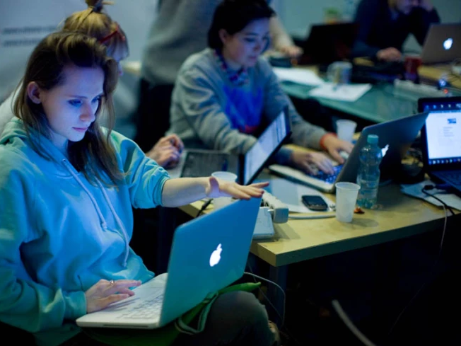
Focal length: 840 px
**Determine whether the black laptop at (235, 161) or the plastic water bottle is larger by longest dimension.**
black laptop

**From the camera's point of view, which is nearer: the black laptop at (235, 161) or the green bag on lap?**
green bag on lap

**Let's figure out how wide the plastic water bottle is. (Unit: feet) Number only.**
0.2

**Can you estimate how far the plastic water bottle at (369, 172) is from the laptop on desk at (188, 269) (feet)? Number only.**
2.2

